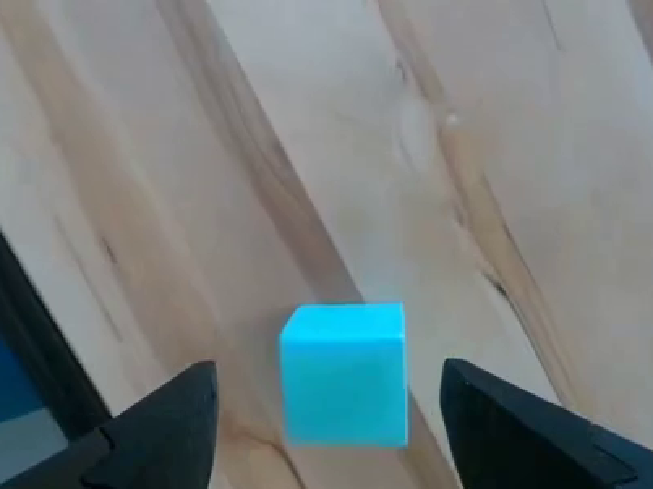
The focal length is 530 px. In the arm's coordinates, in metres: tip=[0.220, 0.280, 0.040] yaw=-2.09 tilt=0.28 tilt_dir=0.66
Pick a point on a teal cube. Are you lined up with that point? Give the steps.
Teal cube: pixel (344, 373)
Where the gripper would land: (349, 353)
Gap right in the image ≈ -0.001 m
Gap up in the image ≈ -0.005 m
Image right, in the arm's axes = (cos(yaw), sin(yaw)) = (cos(-2.09), sin(-2.09)) = (-0.496, -0.868)
Image up, in the arm's axes = (-sin(yaw), cos(yaw)) = (0.868, -0.496)
Move = gap right × image right + gap up × image up = -0.001 × (-0.496, -0.868) + (-0.005) × (0.868, -0.496) = (-0.004, 0.003) m
New position = tip + move = (0.220, 0.280) + (-0.004, 0.003) = (0.216, 0.283) m
Length of the move = √((-0.004)² + 0.003²) = 0.005 m
Lined up (within 0.02 m)? 0.005 < 0.02, so yes
